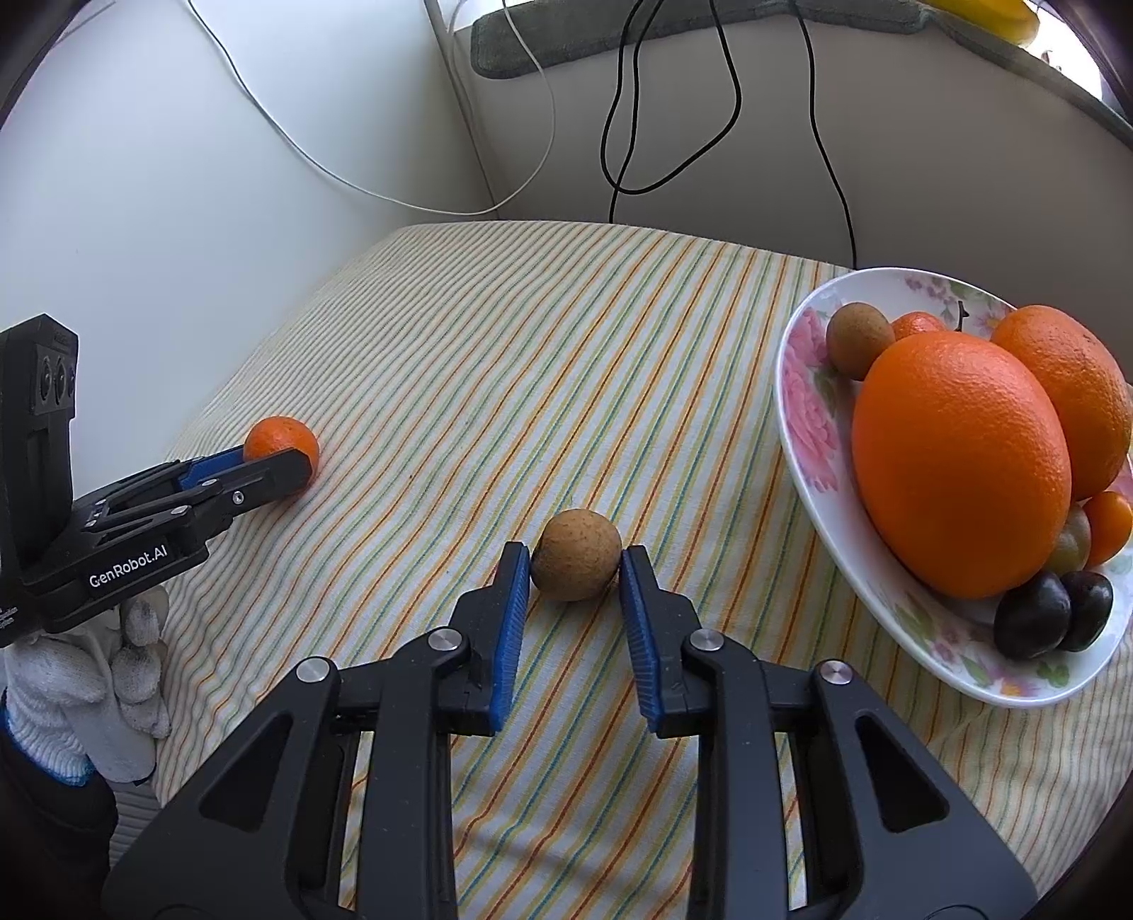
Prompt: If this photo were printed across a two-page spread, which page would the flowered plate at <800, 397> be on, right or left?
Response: right

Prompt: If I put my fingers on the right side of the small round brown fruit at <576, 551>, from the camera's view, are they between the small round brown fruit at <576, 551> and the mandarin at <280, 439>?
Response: no

